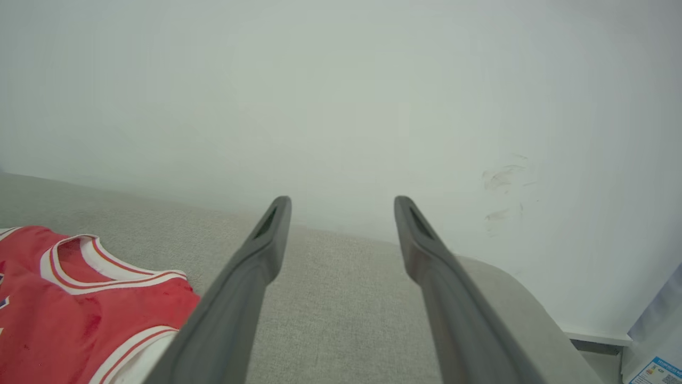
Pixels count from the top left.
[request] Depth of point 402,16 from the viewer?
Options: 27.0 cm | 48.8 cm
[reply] 48.8 cm
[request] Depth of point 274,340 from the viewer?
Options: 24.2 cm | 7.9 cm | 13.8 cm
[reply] 24.2 cm
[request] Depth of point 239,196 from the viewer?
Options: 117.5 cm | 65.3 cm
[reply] 65.3 cm
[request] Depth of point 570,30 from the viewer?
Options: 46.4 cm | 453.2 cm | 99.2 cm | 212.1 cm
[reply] 46.4 cm
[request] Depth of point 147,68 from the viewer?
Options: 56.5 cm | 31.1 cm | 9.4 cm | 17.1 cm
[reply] 56.5 cm
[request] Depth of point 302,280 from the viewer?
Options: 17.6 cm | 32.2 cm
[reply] 32.2 cm
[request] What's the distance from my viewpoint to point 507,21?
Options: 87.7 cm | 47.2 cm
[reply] 47.2 cm
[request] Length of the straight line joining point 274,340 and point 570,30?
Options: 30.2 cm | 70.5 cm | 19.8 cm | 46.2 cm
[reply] 70.5 cm
